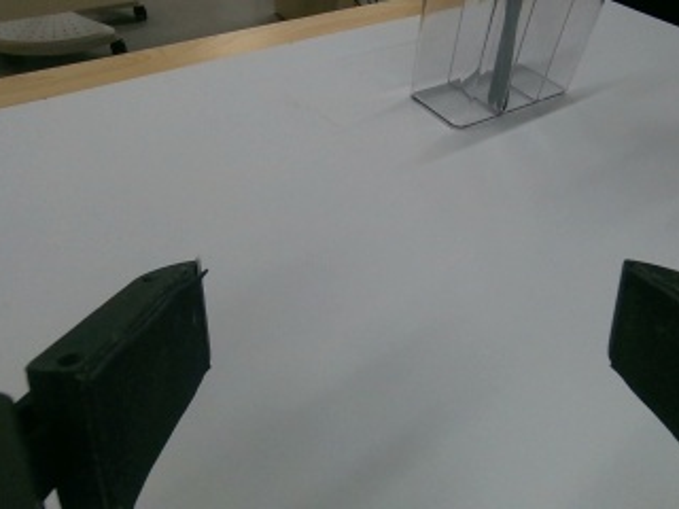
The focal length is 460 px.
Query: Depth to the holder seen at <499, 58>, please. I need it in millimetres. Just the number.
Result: 300
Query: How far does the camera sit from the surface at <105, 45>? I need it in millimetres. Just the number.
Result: 1647
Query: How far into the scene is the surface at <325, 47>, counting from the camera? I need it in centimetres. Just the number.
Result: 41.5
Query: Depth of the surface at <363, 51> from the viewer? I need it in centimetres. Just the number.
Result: 41.1
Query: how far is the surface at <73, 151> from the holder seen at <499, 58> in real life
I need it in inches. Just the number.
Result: 11.1
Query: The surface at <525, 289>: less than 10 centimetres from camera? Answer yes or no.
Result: No
